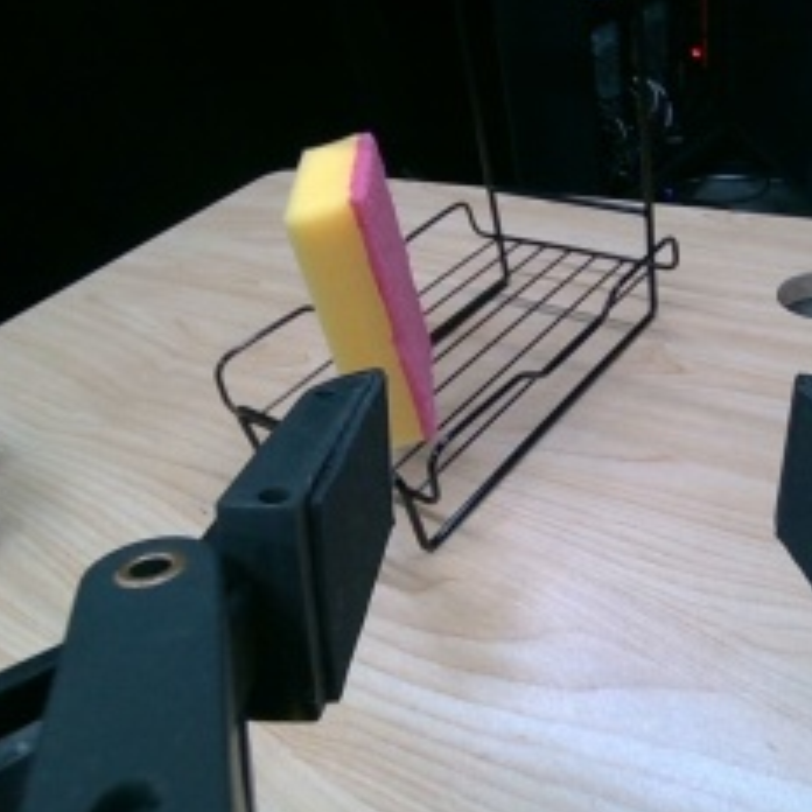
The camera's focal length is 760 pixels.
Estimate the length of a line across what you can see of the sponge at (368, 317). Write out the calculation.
Real size ≈ 12.1 cm
Endpoints: (320, 148), (405, 444)
Size in pixels = sqrt((405 - 320)^2 + (444 - 148)^2) = 308 px
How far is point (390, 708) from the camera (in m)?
0.266
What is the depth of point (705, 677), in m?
0.253
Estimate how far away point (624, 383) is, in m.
0.384
